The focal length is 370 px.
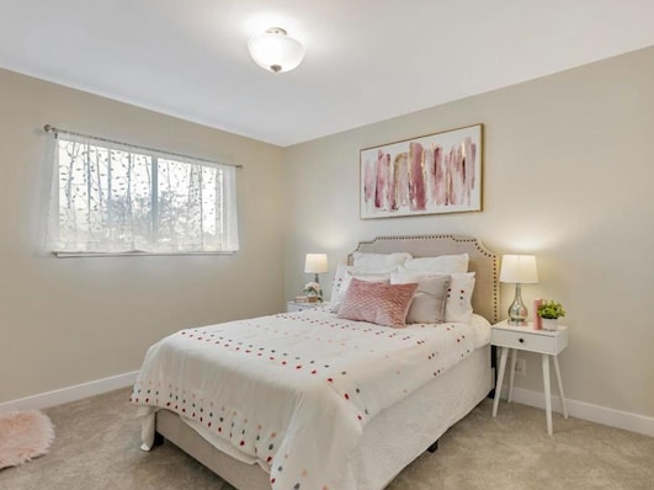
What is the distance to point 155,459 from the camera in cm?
216

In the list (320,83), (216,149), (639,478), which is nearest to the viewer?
(639,478)

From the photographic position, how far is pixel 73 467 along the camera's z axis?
2094mm

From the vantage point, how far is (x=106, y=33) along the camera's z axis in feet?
7.70

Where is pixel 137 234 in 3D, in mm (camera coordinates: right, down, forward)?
(-1722, -94, 3448)

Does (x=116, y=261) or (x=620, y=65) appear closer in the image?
(x=620, y=65)

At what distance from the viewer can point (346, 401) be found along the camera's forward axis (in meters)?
1.54

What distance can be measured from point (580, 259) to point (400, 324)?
1.40m

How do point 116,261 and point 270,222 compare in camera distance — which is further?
point 270,222

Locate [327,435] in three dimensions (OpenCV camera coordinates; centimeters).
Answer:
(0, 73, 143)

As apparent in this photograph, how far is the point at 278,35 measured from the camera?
2198mm

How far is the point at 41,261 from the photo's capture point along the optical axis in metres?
2.95

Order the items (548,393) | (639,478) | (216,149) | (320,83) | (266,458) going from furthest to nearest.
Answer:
(216,149), (320,83), (548,393), (639,478), (266,458)

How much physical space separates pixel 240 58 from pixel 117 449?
2.63 meters

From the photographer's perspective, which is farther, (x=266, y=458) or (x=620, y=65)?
(x=620, y=65)

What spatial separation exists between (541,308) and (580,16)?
1806 millimetres

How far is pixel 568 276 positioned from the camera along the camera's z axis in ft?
8.87

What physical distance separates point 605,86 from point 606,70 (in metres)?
0.11

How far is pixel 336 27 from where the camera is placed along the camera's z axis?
2.24m

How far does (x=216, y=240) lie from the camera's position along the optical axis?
4055 mm

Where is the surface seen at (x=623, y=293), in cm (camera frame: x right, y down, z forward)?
(201, 33, 248)

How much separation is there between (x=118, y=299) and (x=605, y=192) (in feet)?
13.0

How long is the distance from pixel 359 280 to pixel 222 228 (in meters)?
1.84
